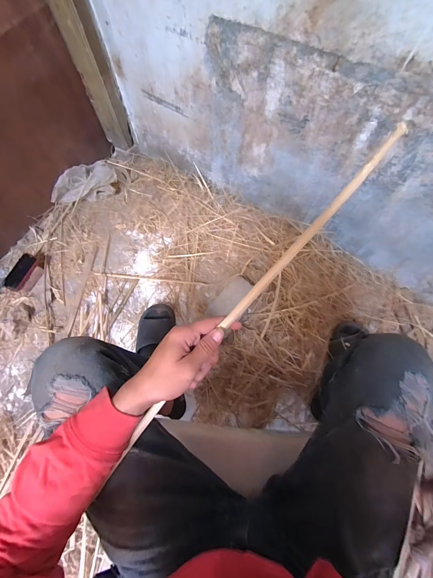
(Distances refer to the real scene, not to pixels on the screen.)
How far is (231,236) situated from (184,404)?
603mm

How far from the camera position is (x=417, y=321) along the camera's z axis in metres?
0.871

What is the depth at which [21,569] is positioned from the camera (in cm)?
28.5

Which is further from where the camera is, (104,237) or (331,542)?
(104,237)

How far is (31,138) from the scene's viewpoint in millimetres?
865

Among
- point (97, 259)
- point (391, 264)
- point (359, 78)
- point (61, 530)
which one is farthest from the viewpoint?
point (97, 259)

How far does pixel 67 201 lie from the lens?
3.452 feet

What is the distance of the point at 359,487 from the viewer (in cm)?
36.5

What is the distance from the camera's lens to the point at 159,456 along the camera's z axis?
412mm

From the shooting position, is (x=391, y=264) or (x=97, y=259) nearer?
(x=391, y=264)

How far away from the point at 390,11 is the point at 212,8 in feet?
1.192

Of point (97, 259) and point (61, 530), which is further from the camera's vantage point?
point (97, 259)

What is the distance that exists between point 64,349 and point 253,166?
777 millimetres

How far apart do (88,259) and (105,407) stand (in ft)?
2.564

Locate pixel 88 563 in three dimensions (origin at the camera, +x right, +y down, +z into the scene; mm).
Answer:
(-320, 681, 686)

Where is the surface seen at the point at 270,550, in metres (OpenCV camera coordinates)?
(0.081, 0.393, 0.414)

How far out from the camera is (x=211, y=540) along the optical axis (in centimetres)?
42.8

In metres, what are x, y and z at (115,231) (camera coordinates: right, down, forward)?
(-0.398, -0.231, 1.028)

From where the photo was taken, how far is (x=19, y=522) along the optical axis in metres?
0.292

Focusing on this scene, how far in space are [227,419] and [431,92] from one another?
35.99 inches

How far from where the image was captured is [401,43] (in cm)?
45.3

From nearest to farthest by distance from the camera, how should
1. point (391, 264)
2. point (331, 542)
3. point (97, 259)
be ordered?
point (331, 542) < point (391, 264) < point (97, 259)

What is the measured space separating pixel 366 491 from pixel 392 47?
2.367ft
